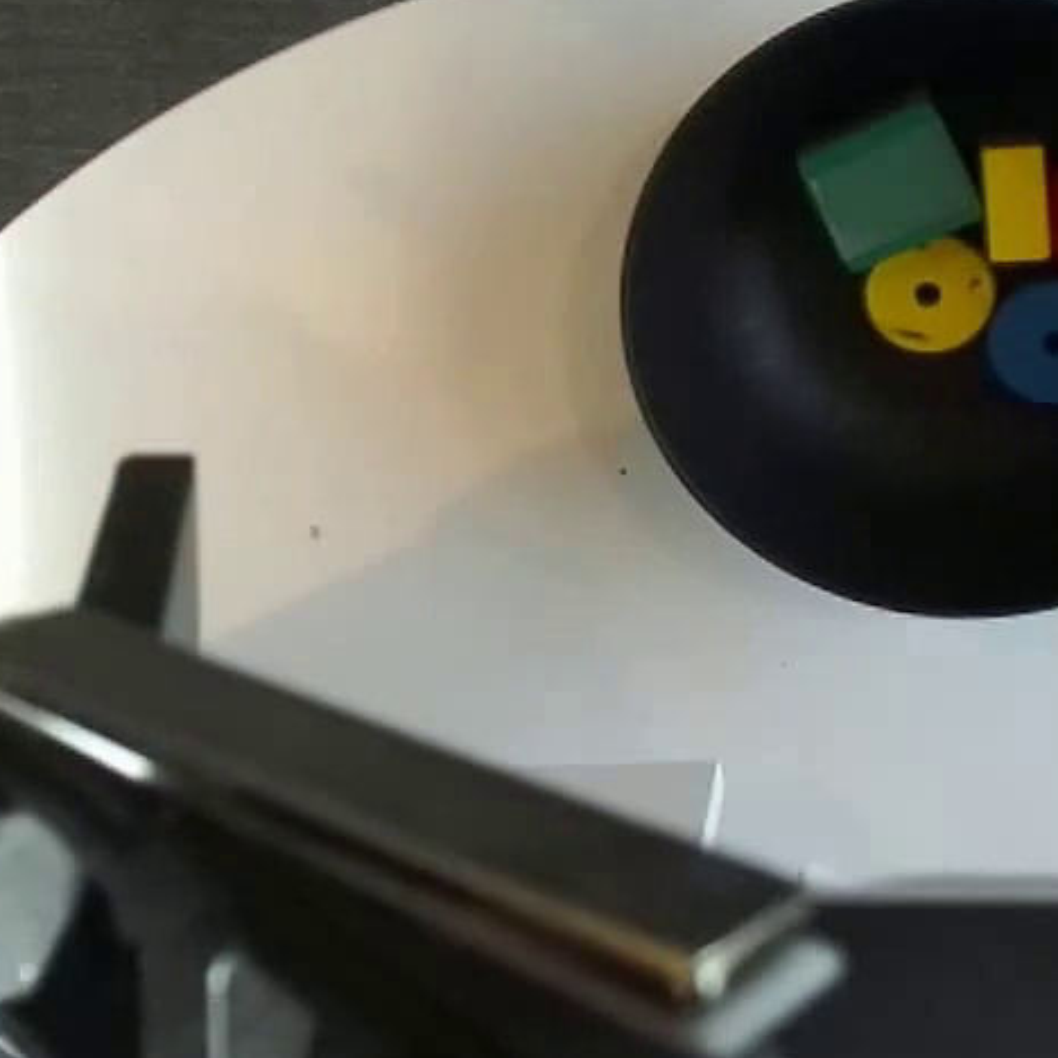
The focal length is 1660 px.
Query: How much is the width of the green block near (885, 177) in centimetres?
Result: 4.0
